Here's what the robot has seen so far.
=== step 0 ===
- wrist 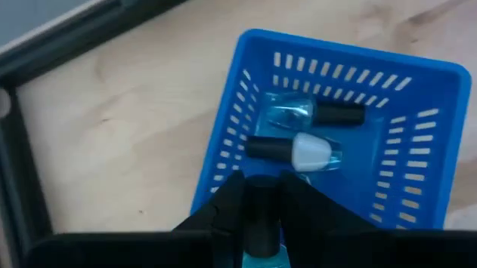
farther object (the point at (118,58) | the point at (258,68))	The point at (118,58)
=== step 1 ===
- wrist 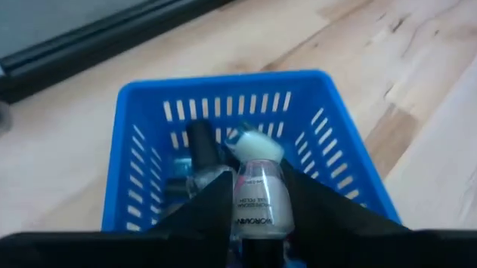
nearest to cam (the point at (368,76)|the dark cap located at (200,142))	The dark cap located at (200,142)
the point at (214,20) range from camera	10.0 inches
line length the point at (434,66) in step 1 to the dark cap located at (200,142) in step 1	9.7 inches
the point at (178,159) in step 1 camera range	6.1 inches
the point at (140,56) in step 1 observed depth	8.6 inches
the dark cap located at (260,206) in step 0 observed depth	3.6 inches
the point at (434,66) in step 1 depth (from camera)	9.3 inches
